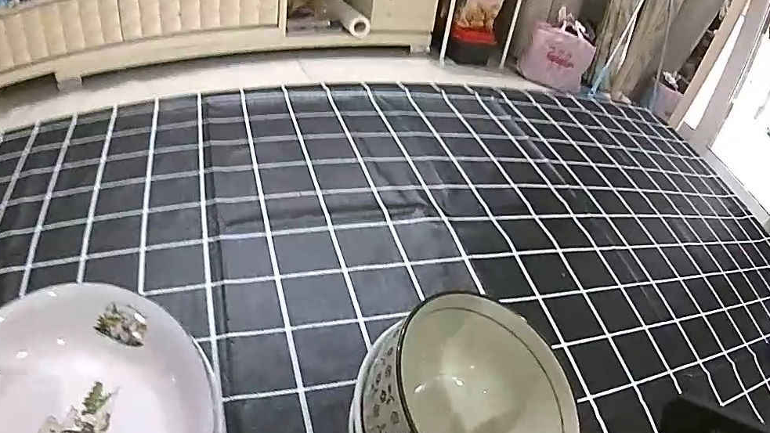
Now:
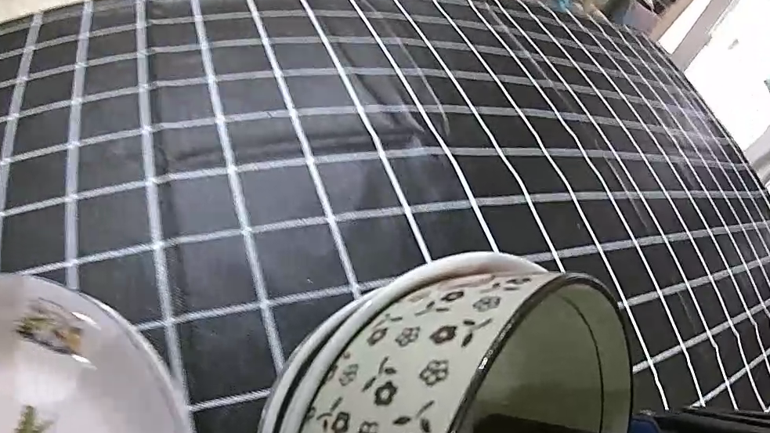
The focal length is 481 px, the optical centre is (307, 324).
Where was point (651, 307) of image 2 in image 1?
[634, 339]
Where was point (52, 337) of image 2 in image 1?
[122, 332]
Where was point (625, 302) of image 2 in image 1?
[605, 336]
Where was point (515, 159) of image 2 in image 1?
[508, 223]
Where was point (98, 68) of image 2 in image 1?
[166, 155]
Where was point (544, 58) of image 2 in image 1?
[543, 140]
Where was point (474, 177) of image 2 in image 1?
[470, 239]
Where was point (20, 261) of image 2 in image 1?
hidden
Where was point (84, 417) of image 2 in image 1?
[140, 392]
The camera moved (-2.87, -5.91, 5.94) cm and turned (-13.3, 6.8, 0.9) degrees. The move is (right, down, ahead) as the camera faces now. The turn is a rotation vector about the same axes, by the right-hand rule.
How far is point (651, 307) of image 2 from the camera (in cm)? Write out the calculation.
In image 1: (634, 339)
Lens distortion: too large to triangulate
Estimated depth ≈ 29.8 cm
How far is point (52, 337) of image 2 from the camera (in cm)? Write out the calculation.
In image 1: (122, 332)
Lens distortion: too large to triangulate
Estimated depth ≈ 19.0 cm
